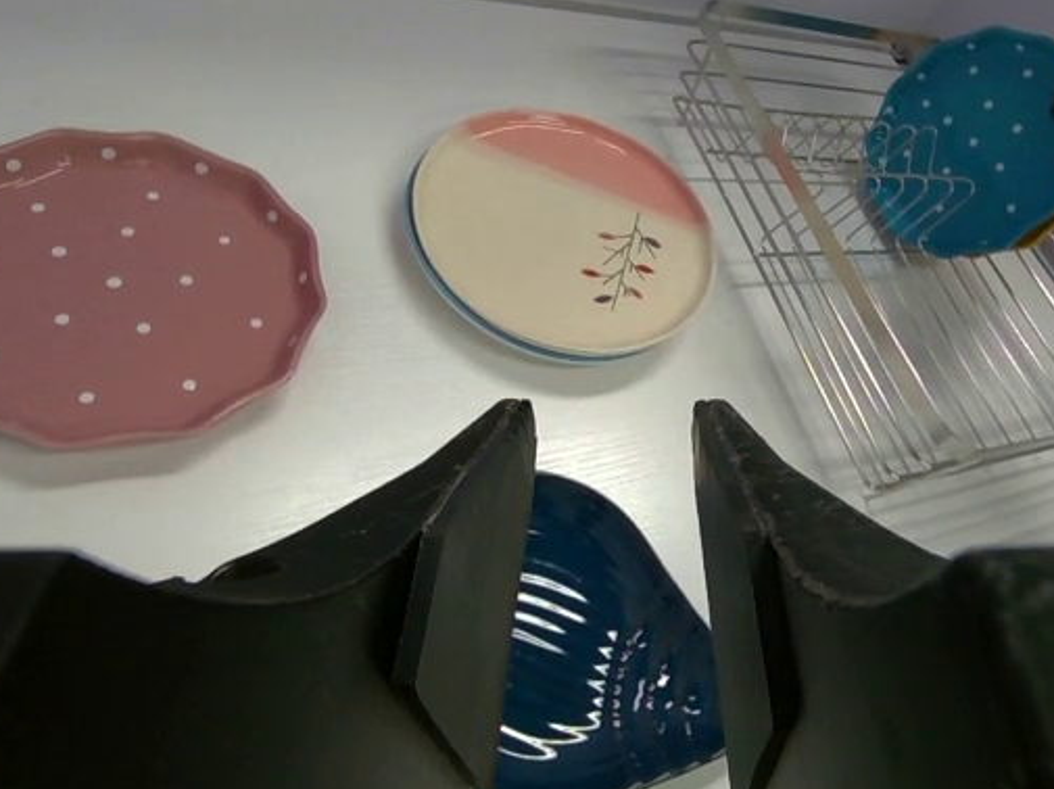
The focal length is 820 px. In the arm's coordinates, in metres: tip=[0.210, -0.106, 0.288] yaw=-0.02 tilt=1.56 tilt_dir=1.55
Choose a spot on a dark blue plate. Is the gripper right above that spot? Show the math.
Dark blue plate: pixel (610, 714)
Where the gripper would land: (372, 731)
Gap right in the image ≈ 0.102 m
Gap up in the image ≈ 0.011 m
Image right, in the arm's axes = (cos(yaw), sin(yaw)) = (cos(-0.02), sin(-0.02)) = (1.000, -0.020)
Image up, in the arm's axes = (-sin(yaw), cos(yaw)) = (0.020, 1.000)
Move = gap right × image right + gap up × image up = 0.102 × (1.000, -0.020) + 0.011 × (0.020, 1.000) = (0.102, 0.009) m
Target = tip + move = (0.210, -0.106) + (0.102, 0.009) = (0.312, -0.097) m
Distance to move = √(0.102² + 0.009²) = 0.102 m
Lined up (within 0.02 m)? 0.102 ≥ 0.02, so no
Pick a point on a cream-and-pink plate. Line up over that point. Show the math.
Cream-and-pink plate: pixel (556, 230)
Where the gripper would land: (372, 731)
Gap right in the image ≈ 0.057 m
Gap up in the image ≈ 0.306 m
Image right, in the arm's axes = (cos(yaw), sin(yaw)) = (cos(-0.02), sin(-0.02)) = (1.000, -0.020)
Image up, in the arm's axes = (-sin(yaw), cos(yaw)) = (0.020, 1.000)
Move = gap right × image right + gap up × image up = 0.057 × (1.000, -0.020) + 0.306 × (0.020, 1.000) = (0.063, 0.305) m
Target = tip + move = (0.210, -0.106) + (0.063, 0.305) = (0.273, 0.199) m
Distance to move = √(0.063² + 0.305²) = 0.311 m
Already lined up (within 0.02 m)? 0.311 ≥ 0.02, so no
